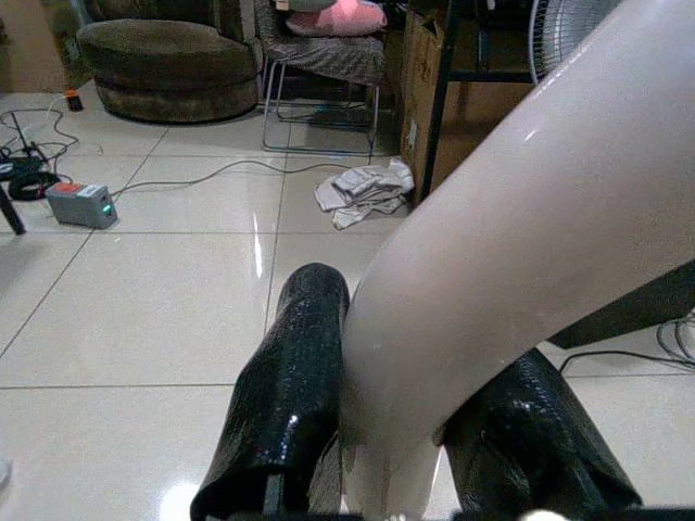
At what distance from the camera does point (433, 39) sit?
3.823 feet

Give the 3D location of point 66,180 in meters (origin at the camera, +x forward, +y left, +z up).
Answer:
(1.416, 0.913, 0.241)

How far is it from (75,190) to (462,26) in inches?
42.15

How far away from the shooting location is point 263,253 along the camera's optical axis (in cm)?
115.2

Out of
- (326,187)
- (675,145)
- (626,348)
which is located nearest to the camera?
(675,145)

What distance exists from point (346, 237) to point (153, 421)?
0.66 metres

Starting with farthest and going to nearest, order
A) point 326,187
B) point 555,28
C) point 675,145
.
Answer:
point 326,187
point 555,28
point 675,145

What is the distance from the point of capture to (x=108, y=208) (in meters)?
1.22

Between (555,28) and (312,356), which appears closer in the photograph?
(312,356)

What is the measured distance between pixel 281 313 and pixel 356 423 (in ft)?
0.07

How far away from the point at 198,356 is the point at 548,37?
87.1 cm

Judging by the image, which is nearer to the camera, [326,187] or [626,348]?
[626,348]

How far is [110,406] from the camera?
2.605ft

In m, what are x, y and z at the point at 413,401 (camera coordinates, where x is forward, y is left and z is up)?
(0.062, -0.009, -0.021)

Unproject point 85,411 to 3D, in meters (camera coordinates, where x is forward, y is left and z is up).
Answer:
(0.784, 0.472, -0.281)

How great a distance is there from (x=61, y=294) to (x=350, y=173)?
83.6 cm

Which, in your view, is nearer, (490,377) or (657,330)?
(490,377)

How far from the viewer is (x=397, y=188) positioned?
1.29 m

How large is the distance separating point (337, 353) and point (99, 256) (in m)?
1.23

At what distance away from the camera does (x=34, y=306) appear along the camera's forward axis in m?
0.97

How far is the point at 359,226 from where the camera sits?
4.176 ft

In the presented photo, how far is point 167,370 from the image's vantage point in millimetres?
857

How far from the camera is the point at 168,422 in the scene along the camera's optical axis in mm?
774
